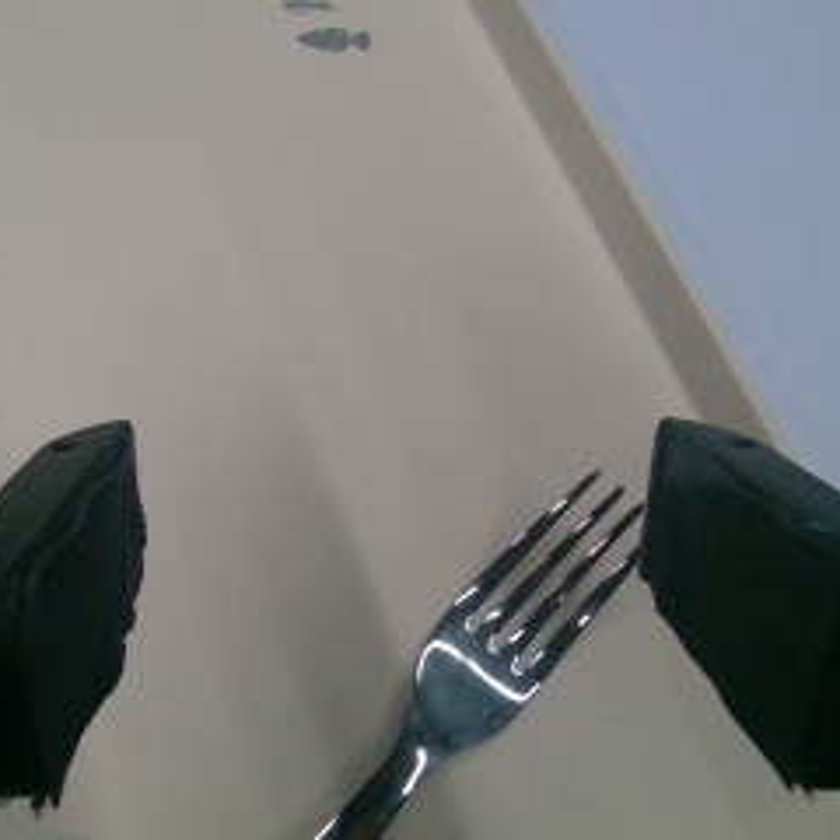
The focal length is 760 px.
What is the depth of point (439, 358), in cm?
18.3
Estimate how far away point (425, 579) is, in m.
0.17
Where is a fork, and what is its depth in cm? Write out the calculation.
Position in the image: (481, 670)
Edge pixels: (432, 635), (519, 705)
Span in pixels = √((519 − 432)² + (705 − 635)²) = 112 px
Physical span ≈ 2.3 cm
Distance = focal length × physical span / span in pixels = 760 × 2.3 / 112 = 15.6 cm
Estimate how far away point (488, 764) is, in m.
0.16
